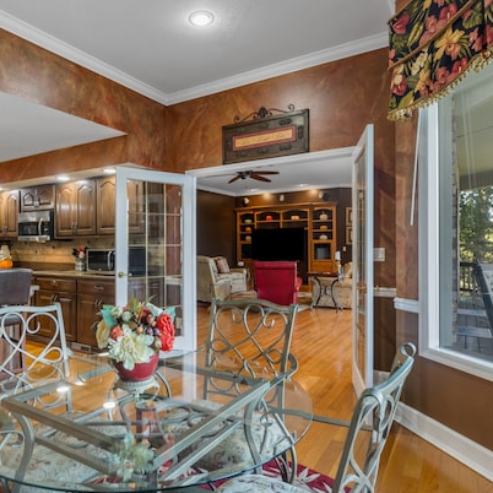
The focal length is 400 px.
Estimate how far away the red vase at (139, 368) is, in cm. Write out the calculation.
Edge pixels: (112, 364), (159, 356)
Real span ≈ 19.1 cm
Span in pixels = √((159 − 112)² + (364 − 356)²) = 48 px
Distance from the camera = focal length × real span / span in pixels = 400 × 19.1 / 48 = 159.2 cm
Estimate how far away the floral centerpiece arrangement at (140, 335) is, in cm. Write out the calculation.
Edge pixels: (95, 334), (175, 334)
Real span ≈ 31.9 cm
Span in pixels = 175 − 95 = 80 px
Distance from the camera = focal length × real span / span in pixels = 400 × 31.9 / 80 = 159.5 cm
